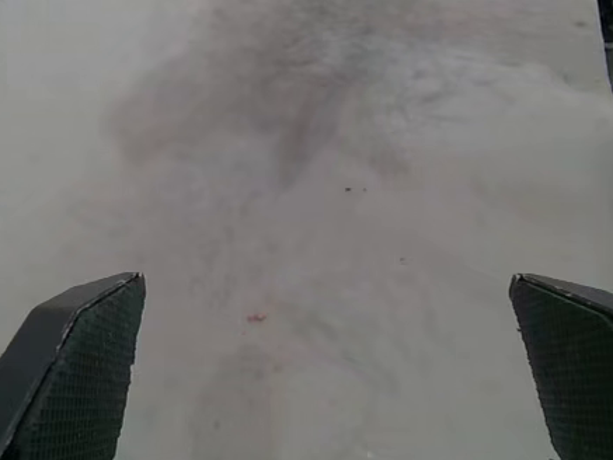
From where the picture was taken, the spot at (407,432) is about 6.9 inches away.
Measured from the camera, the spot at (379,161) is 10.0 inches away.
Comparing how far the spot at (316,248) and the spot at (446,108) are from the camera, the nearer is the spot at (316,248).
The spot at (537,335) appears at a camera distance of 3.8 inches.
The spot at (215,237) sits 8.9 inches from the camera.
